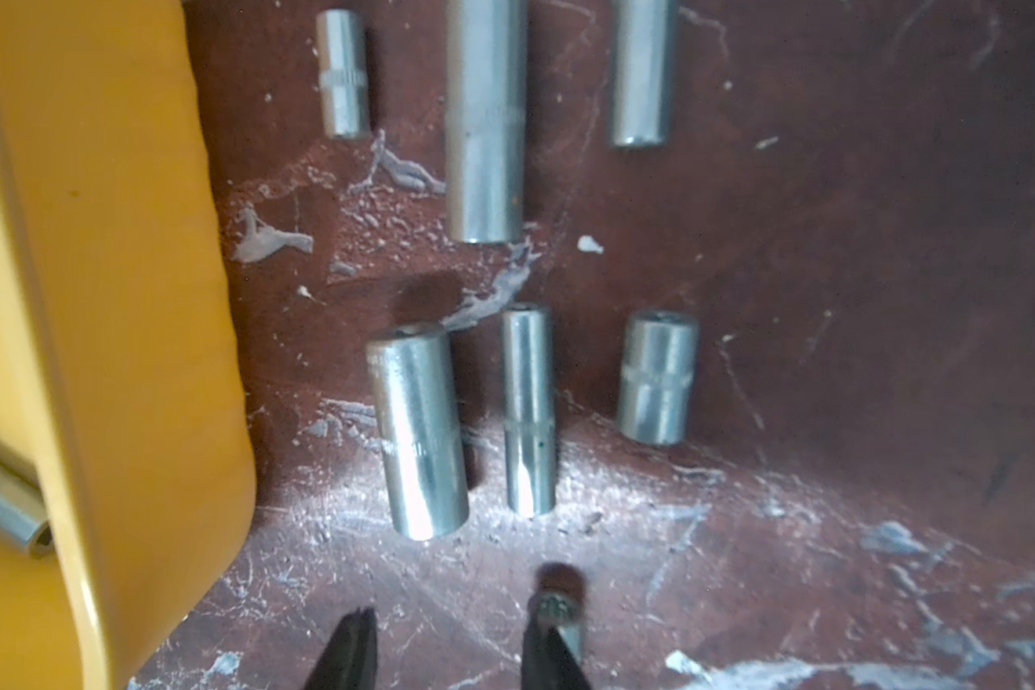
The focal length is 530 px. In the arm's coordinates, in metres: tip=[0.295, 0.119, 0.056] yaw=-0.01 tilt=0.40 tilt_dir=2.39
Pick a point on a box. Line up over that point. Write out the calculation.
Box: at (92, 202)
Going straight down, the gripper lands at: (501, 508)
Offset right in the image ≈ -0.070 m
Offset up in the image ≈ 0.072 m
Image right, in the arm's axes = (cos(yaw), sin(yaw)) = (cos(-0.01), sin(-0.01)) = (1.000, -0.010)
Image up, in the arm's axes = (-sin(yaw), cos(yaw)) = (0.010, 1.000)
Move = offset right × image right + offset up × image up = -0.070 × (1.000, -0.010) + 0.072 × (0.010, 1.000) = (-0.069, 0.073) m
Goal = tip + move = (0.295, 0.119) + (-0.069, 0.073) = (0.226, 0.192) m
Length of the move = √((-0.069)² + 0.073²) = 0.100 m
Lined up before the move (within 0.02 m)? 0.100 ≥ 0.02, so no
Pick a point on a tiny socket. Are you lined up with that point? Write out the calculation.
Tiny socket: at (553, 606)
Going straight down, the gripper lands at: (501, 508)
Offset right in the image ≈ 0.015 m
Offset up in the image ≈ -0.021 m
Image right, in the arm's axes = (cos(yaw), sin(yaw)) = (cos(-0.01), sin(-0.01)) = (1.000, -0.010)
Image up, in the arm's axes = (-sin(yaw), cos(yaw)) = (0.010, 1.000)
Move = offset right × image right + offset up × image up = 0.015 × (1.000, -0.010) + (-0.021) × (0.010, 1.000) = (0.015, -0.021) m
Goal = tip + move = (0.295, 0.119) + (0.015, -0.021) = (0.310, 0.098) m
Length of the move = √(0.015² + (-0.021)²) = 0.026 m
Lined up (within 0.02 m)? 0.026 ≥ 0.02, so no
